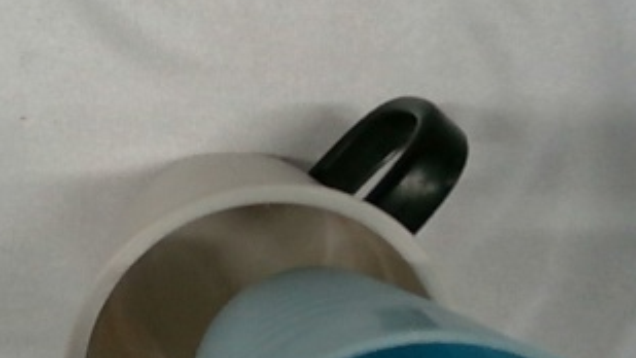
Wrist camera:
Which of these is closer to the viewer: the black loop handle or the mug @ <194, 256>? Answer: black loop handle
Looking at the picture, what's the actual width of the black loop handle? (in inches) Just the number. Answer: 1.2
